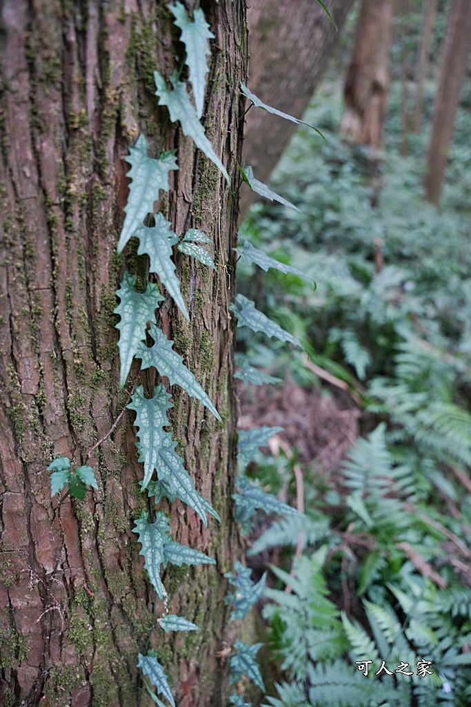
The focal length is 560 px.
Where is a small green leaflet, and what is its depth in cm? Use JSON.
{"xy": [143, 186], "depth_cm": 41.2}
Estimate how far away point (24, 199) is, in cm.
42.3
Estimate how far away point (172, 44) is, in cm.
42.6
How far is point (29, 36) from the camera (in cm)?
38.8
